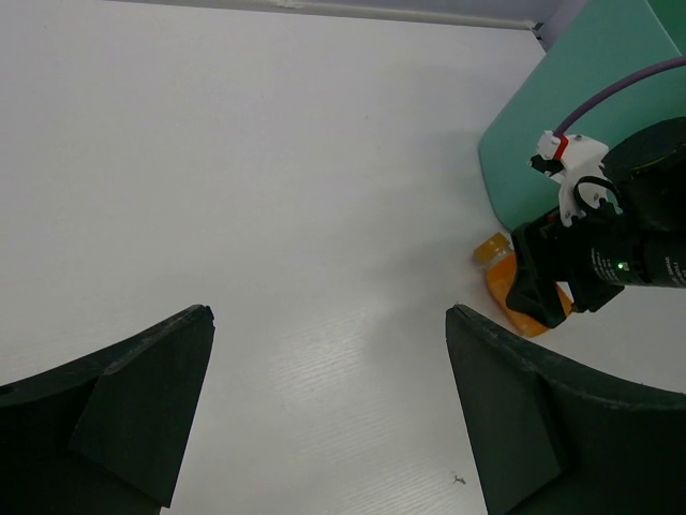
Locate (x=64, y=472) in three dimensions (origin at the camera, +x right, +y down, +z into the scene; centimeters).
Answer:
(-4.9, 3.6, 7.2)

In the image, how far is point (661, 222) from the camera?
27.4 centimetres

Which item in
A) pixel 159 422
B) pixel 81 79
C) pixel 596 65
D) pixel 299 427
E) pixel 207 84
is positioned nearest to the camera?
pixel 159 422

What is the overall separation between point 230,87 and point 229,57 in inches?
2.03

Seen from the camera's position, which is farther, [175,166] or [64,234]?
[175,166]

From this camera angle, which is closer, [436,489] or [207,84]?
[436,489]

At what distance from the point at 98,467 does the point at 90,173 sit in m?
0.396

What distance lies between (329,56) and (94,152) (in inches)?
13.27

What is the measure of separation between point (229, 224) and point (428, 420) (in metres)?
0.277

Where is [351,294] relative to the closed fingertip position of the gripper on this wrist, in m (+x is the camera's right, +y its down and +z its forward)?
(0.011, 0.016, 0.289)

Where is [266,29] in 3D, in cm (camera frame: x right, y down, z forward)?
(-10.8, -31.8, 56.5)

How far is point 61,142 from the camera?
0.403 metres

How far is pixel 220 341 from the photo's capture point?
0.375 metres

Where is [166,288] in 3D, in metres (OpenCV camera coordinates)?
(-0.163, 0.022, 0.379)

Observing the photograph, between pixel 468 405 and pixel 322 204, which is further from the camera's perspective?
pixel 322 204

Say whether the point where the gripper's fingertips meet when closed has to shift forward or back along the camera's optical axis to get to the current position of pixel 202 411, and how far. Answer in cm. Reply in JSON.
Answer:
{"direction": "forward", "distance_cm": 19.7}

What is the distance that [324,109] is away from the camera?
0.537 metres

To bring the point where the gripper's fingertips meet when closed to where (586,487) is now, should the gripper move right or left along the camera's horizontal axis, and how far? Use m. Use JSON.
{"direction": "right", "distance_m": 0.044}

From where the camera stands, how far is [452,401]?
42.6 centimetres

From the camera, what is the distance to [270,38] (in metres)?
0.561

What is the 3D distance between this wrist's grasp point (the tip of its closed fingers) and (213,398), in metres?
0.250

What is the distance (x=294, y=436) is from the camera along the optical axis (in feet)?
1.190

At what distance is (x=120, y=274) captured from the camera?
0.371 metres

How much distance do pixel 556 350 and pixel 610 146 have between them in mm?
238

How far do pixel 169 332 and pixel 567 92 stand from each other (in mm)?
475

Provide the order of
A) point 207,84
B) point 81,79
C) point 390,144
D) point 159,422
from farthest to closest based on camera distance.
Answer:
point 390,144, point 207,84, point 81,79, point 159,422

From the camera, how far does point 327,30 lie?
606 millimetres
